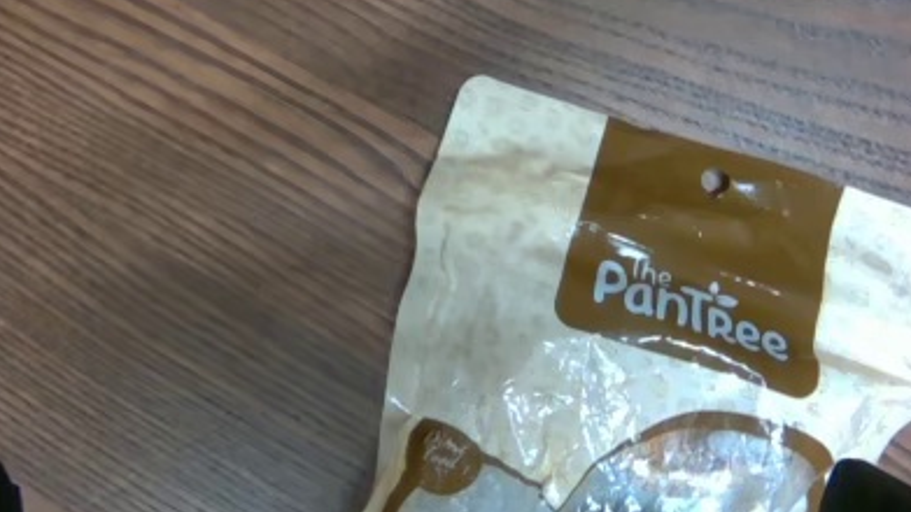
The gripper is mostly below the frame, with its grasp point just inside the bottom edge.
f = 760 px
**Question:** How distant is the packet near (690, 317) from the gripper fingertips, in cm?
**Answer:** It's 12.7 centimetres.

